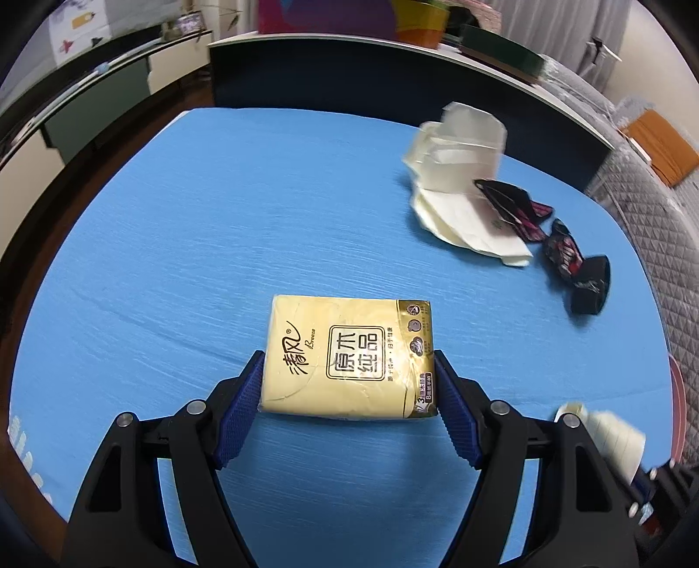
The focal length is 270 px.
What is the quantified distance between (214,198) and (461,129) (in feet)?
0.653

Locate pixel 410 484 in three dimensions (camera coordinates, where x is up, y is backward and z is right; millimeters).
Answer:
(-95, -100, 29)

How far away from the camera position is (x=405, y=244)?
174mm

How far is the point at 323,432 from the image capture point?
0.111 m

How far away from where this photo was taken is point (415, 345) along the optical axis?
10.6 cm

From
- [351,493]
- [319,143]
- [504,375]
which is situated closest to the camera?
[351,493]

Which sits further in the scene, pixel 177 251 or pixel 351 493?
pixel 177 251

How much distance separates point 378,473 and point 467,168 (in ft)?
0.728

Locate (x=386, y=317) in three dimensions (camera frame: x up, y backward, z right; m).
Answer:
(-0.013, -0.111, 0.015)

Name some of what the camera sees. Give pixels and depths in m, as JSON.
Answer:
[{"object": "dark counter", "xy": [350, 70], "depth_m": 0.242}, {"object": "blue table", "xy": [175, 240], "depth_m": 0.155}, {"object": "yellow tissue pack", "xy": [350, 356], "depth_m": 0.102}]

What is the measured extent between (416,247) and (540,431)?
135 mm

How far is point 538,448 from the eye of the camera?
56mm

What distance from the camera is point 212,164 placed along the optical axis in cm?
20.2

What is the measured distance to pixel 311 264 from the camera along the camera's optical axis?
15.7 cm

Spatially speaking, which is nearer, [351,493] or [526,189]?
[351,493]

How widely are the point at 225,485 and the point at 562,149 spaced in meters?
0.479

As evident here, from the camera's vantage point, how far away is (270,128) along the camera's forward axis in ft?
0.795

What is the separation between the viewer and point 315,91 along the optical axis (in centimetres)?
26.9
